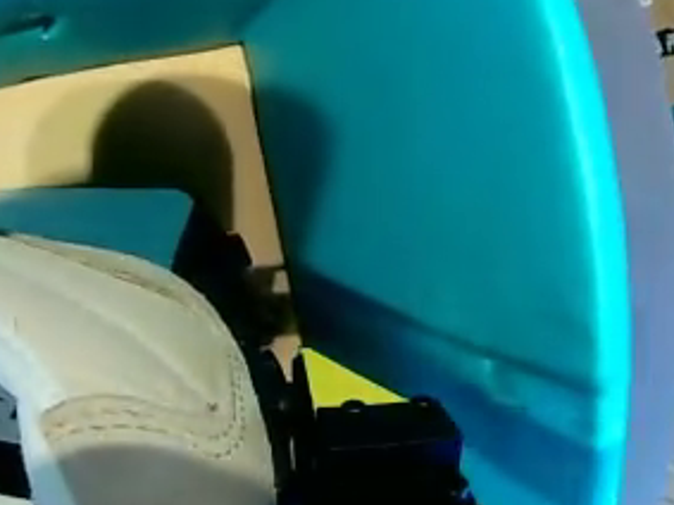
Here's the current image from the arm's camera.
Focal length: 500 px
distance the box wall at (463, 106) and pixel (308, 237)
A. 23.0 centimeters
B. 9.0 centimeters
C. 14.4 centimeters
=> B
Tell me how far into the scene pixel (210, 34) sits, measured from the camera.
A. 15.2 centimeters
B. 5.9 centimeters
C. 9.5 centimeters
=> A
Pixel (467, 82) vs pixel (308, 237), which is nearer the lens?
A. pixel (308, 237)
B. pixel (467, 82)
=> B
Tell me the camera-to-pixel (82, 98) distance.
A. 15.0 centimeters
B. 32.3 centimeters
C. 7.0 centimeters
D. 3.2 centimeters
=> A
